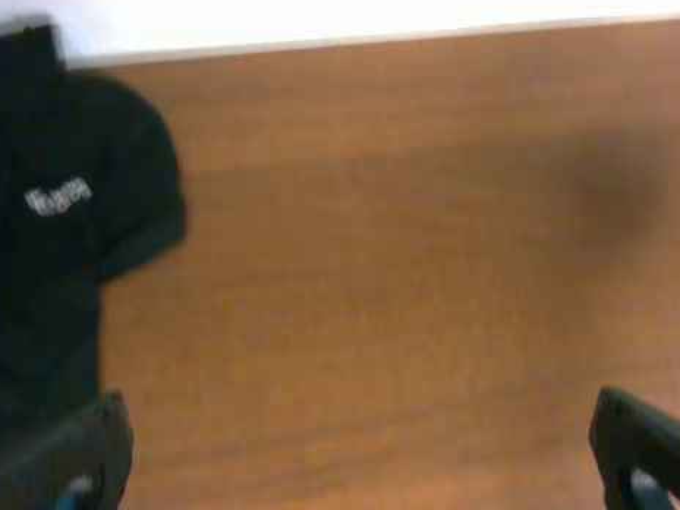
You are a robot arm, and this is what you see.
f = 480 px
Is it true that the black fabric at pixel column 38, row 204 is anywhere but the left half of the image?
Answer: no
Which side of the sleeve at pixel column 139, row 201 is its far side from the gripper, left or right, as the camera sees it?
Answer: left
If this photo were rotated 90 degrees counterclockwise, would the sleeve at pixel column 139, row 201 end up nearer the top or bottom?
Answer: bottom
